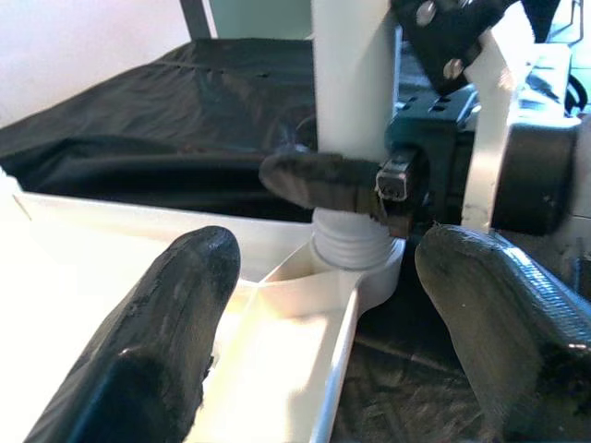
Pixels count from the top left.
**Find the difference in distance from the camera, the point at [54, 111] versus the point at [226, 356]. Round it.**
approx. 30 cm

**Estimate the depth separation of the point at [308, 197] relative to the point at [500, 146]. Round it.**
approx. 3 cm

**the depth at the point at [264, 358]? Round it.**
approx. 18 cm

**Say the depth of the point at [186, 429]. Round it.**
approx. 7 cm

